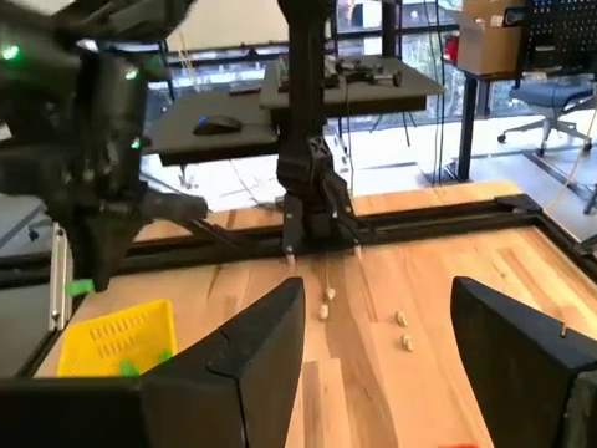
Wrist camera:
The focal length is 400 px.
| farthest of pixel 416,281 and pixel 223,126 | Pixel 223,126. |
| farthest of pixel 59,179 and pixel 551,234 | Pixel 551,234. |
| farthest of pixel 526,41 and pixel 333,197 | Pixel 526,41. |
| pixel 583,224 camera distance | 2.095 meters. |
| Distance (pixel 551,234, pixel 583,224) | 1.924 meters. |
